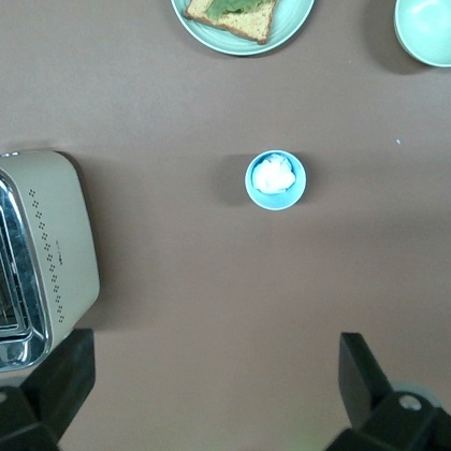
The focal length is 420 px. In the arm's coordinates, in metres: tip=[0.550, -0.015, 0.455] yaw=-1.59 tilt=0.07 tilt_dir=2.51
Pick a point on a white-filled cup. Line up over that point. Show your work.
White-filled cup: pixel (275, 180)
Where the gripper would land: (249, 195)
Gap right in the picture ≈ 0.038 m
Gap up in the picture ≈ 0.026 m
Picture right, in the arm's axes = (cos(yaw), sin(yaw)) = (cos(-1.59), sin(-1.59)) = (-0.019, -1.000)
Picture up, in the arm's axes = (-sin(yaw), cos(yaw)) = (1.000, -0.019)
Move = gap right × picture right + gap up × picture up = 0.038 × (-0.019, -1.000) + 0.026 × (1.000, -0.019) = (0.025, -0.038) m
Goal = tip + move = (0.550, -0.015) + (0.025, -0.038) = (0.575, -0.053) m
Distance to move = √(0.025² + (-0.038)²) = 0.045 m
Lined up to begin with (within 0.02 m)? 0.045 ≥ 0.02, so no
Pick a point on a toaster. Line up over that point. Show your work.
Toaster: pixel (58, 247)
Where the gripper would land: (249, 195)
Gap right in the picture ≈ -0.234 m
Gap up in the picture ≈ -0.044 m
Picture right, in the arm's axes = (cos(yaw), sin(yaw)) = (cos(-1.59), sin(-1.59)) = (-0.019, -1.000)
Picture up, in the arm's axes = (-sin(yaw), cos(yaw)) = (1.000, -0.019)
Move = gap right × picture right + gap up × picture up = -0.234 × (-0.019, -1.000) + (-0.044) × (1.000, -0.019) = (-0.040, 0.235) m
Goal = tip + move = (0.550, -0.015) + (-0.040, 0.235) = (0.510, 0.220) m
Distance to move = √((-0.040)² + 0.235²) = 0.238 m
Lined up to begin with (within 0.02 m)? 0.238 ≥ 0.02, so no
